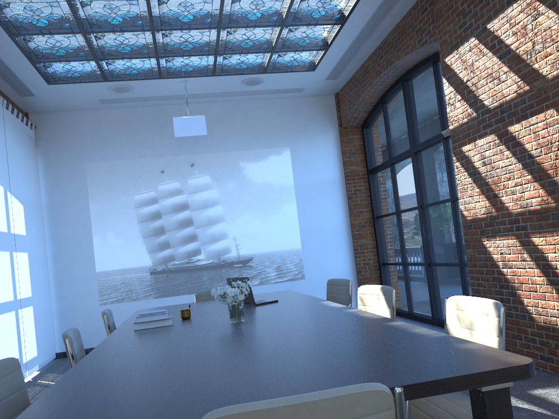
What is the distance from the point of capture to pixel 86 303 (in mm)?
8057

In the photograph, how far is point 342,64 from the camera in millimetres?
7659

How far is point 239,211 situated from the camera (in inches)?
340

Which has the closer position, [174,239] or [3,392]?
[3,392]

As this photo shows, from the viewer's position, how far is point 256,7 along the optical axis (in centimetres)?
566

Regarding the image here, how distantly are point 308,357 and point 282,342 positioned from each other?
18.0 inches

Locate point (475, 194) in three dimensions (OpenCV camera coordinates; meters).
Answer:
(1.97, -0.15, 5.02)

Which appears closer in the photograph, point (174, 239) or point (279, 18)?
point (279, 18)

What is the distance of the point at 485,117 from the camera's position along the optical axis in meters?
4.75

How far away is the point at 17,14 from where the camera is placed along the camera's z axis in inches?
205

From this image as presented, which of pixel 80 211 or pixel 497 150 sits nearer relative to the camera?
pixel 497 150

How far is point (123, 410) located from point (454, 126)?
181 inches

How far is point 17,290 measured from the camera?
21.3 feet

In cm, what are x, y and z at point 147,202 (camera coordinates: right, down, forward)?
(-221, -11, 839)

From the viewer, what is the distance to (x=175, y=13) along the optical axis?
5.57 meters

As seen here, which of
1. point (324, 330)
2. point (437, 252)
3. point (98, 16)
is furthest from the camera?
point (437, 252)

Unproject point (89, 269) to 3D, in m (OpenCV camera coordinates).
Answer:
(-3.10, 0.98, 8.12)

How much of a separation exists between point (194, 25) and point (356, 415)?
18.1ft

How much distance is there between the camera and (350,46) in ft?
23.0

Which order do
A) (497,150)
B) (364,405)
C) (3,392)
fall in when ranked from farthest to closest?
(497,150) → (3,392) → (364,405)

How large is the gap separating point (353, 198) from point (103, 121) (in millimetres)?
4482

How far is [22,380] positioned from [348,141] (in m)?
7.31

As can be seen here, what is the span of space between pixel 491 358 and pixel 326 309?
203cm
